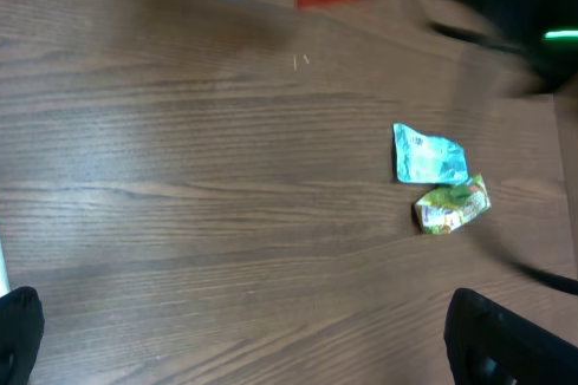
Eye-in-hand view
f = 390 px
Quick check: is the green tea packet seen at [450, 206] more than 4 cm wide? yep
what move in the camera's directions, left/right, up/down and forward/back, gets the green tea packet seen at [450, 206] to where the pale blue packet seen at [432, 164] is? Report lengths in centimeters. Use signs: + is left and down and forward. 2.0, -5.8, 1.3
